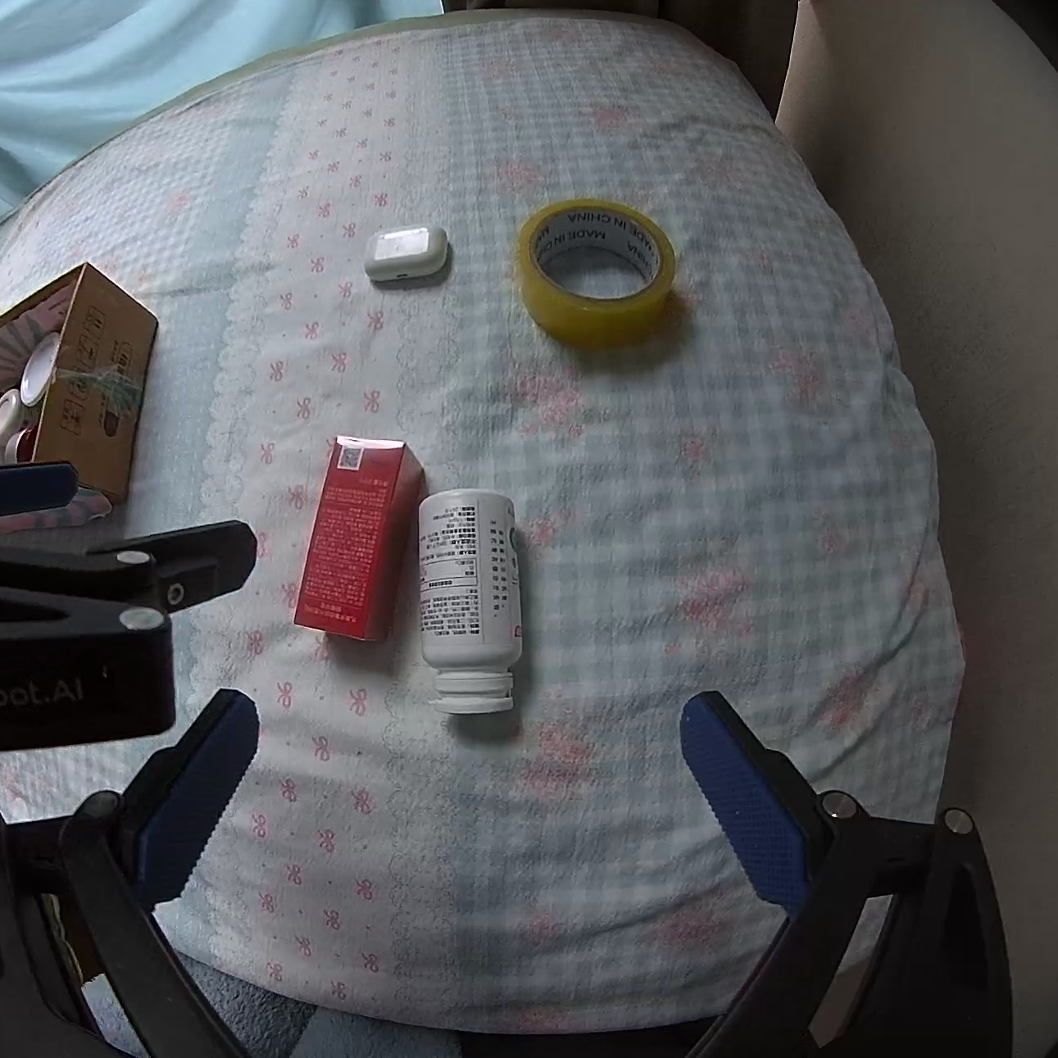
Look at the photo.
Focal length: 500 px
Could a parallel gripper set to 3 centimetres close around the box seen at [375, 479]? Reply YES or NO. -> NO.
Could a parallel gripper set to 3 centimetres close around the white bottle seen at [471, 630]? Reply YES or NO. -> NO.
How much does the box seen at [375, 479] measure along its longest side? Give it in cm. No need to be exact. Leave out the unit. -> 10
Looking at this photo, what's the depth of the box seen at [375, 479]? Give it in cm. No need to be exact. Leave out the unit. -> 25
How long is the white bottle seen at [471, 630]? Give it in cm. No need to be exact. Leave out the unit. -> 10
